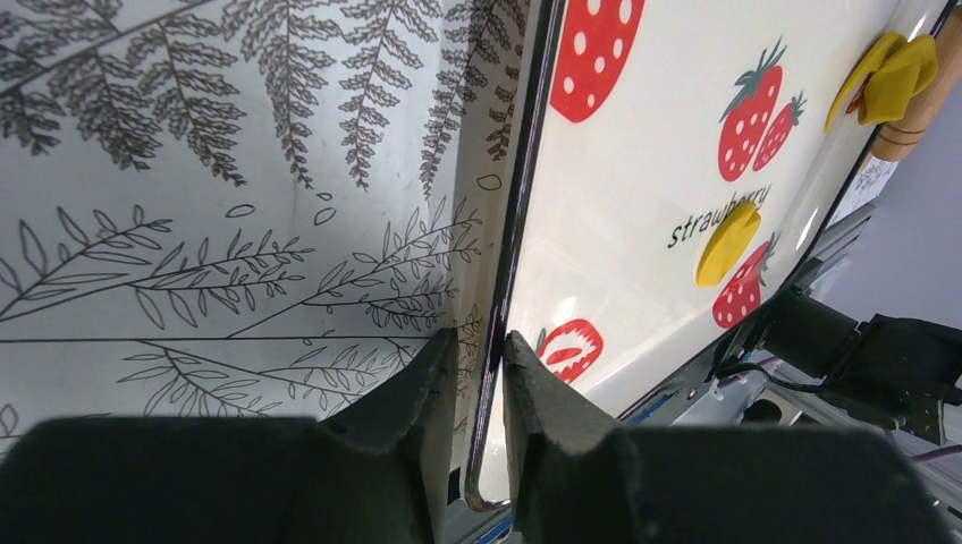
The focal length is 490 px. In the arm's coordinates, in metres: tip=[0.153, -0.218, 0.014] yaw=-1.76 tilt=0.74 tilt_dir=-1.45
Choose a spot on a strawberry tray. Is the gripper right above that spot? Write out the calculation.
Strawberry tray: pixel (683, 87)
Where the gripper would land: (475, 338)
Error right in the picture ~ 0.093 m
Error up in the picture ~ 0.057 m
Picture right, in the arm's axes = (cos(yaw), sin(yaw)) = (cos(-1.76), sin(-1.76)) = (-0.188, -0.982)
Picture up, in the arm's axes = (-sin(yaw), cos(yaw)) = (0.982, -0.188)
Move = error right * picture right + error up * picture up = 0.093 * (-0.188, -0.982) + 0.057 * (0.982, -0.188) = (0.038, -0.102) m
Target = tip + move = (0.153, -0.218) + (0.038, -0.102) = (0.191, -0.320) m
Distance to move = sqrt(0.038**2 + (-0.102)**2) = 0.109 m
Lined up (within 0.02 m)? 0.109 >= 0.02, so no
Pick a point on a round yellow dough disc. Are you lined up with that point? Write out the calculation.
Round yellow dough disc: pixel (736, 231)
Where the gripper would land: (475, 338)
Error right in the picture ~ 0.182 m
Error up in the picture ~ -0.036 m, after correcting for the viewing angle (in raw pixels, the point is above the landing spot)
Picture right, in the arm's axes = (cos(yaw), sin(yaw)) = (cos(-1.76), sin(-1.76)) = (-0.188, -0.982)
Picture up, in the arm's axes = (-sin(yaw), cos(yaw)) = (0.982, -0.188)
Move = error right * picture right + error up * picture up = 0.182 * (-0.188, -0.982) + (-0.036) * (0.982, -0.188) = (-0.070, -0.172) m
Target = tip + move = (0.153, -0.218) + (-0.070, -0.172) = (0.083, -0.390) m
Distance to move = sqrt((-0.070)**2 + (-0.172)**2) = 0.186 m
Lined up (within 0.02 m)? 0.186 >= 0.02, so no
